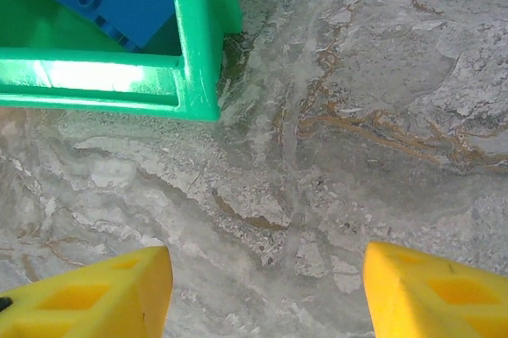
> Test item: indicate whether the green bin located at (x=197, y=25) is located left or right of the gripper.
left
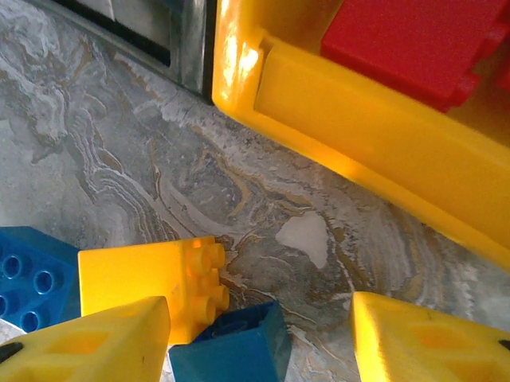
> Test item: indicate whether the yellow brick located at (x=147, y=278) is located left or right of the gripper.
left
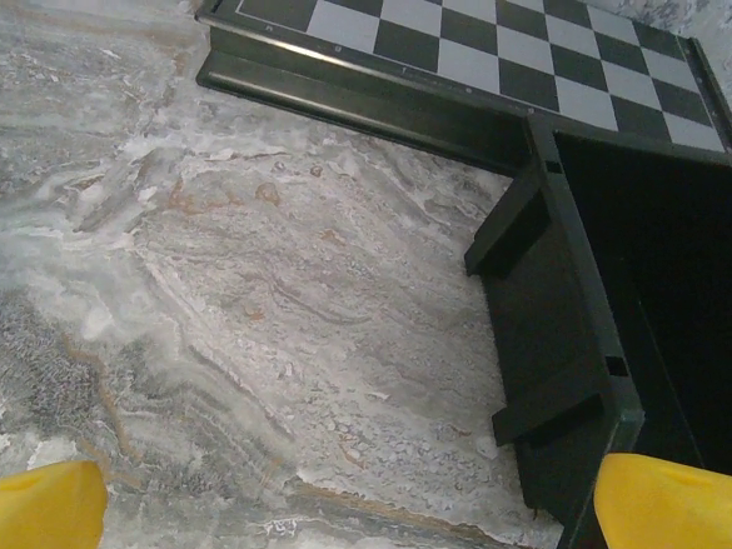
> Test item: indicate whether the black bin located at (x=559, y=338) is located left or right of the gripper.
right
